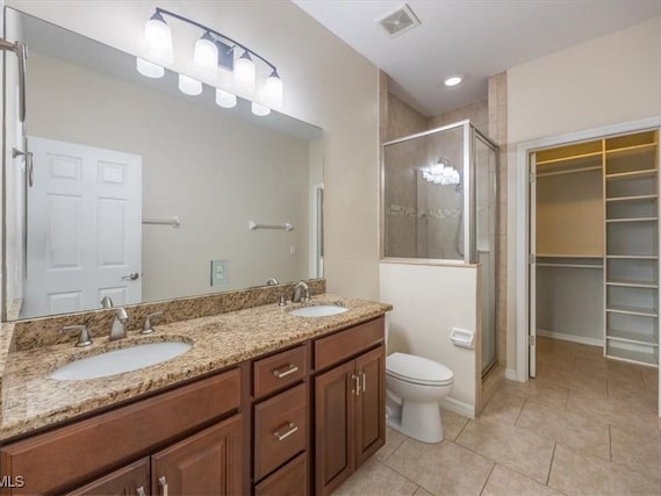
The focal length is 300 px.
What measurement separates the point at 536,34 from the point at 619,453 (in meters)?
2.78

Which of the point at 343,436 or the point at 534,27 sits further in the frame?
the point at 534,27

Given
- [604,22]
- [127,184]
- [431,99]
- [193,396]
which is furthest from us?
[431,99]

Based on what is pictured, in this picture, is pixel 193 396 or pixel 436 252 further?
pixel 436 252

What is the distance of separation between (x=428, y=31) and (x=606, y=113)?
1.45m

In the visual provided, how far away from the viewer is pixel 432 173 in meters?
2.69

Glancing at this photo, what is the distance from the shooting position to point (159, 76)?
132 centimetres

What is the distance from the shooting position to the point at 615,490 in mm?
1537

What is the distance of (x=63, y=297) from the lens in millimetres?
1079

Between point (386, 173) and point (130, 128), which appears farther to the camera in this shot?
point (386, 173)

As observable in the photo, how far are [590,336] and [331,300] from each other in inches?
134

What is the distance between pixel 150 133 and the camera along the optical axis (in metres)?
1.32

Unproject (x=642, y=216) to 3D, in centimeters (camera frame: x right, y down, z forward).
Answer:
(301, -30, 308)

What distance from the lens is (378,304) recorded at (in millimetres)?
1763

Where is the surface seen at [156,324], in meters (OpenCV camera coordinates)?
(-0.76, 0.33, 1.28)

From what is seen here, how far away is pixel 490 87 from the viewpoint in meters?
2.87

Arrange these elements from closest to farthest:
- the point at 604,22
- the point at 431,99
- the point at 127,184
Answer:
the point at 127,184 < the point at 604,22 < the point at 431,99

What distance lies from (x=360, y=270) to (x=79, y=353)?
1802 mm

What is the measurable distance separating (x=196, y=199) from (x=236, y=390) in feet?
3.11

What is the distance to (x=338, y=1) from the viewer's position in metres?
1.92

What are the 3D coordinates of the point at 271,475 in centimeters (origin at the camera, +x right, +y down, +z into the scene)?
(-22, 84, 110)

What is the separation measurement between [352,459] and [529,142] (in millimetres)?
2738

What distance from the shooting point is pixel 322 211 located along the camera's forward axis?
2.09 metres
